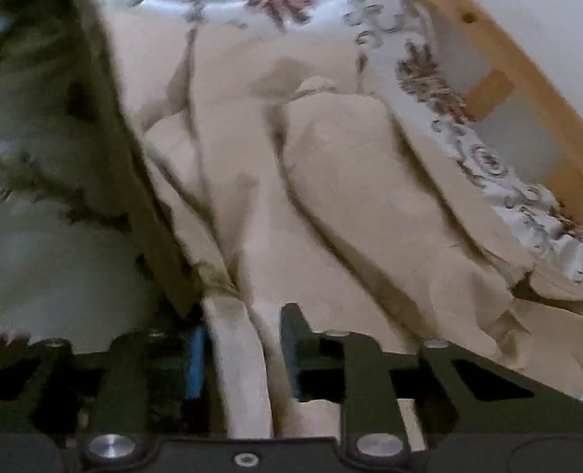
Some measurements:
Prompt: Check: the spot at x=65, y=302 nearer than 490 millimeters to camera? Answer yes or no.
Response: Yes

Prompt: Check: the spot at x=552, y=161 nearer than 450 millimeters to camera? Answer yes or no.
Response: No

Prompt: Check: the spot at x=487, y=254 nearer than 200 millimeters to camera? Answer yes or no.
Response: No

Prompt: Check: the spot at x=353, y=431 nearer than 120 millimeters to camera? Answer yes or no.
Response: Yes

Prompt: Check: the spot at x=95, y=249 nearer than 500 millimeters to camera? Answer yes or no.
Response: Yes

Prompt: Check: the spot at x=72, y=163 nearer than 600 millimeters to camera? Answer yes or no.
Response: Yes

